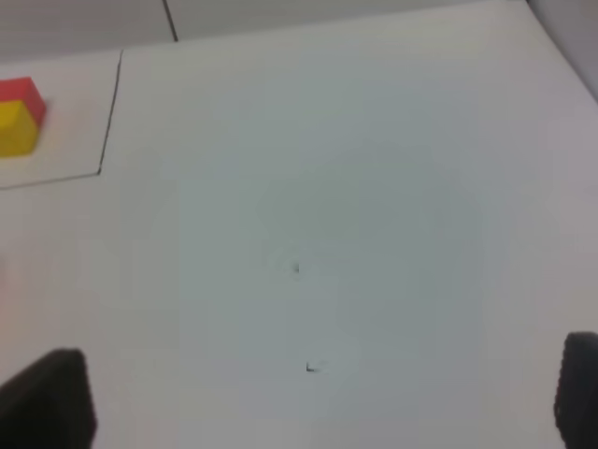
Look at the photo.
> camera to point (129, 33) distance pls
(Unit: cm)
68.7 centimetres
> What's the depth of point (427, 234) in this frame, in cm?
45.1 centimetres
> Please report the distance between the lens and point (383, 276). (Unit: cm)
42.9 centimetres
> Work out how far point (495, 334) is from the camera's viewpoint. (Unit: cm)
38.5 centimetres
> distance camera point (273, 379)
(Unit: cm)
38.4 centimetres
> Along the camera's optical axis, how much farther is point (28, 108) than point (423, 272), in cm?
15.1 centimetres
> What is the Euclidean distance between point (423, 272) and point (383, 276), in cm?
3.0 centimetres
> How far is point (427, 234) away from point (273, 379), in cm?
16.9 centimetres
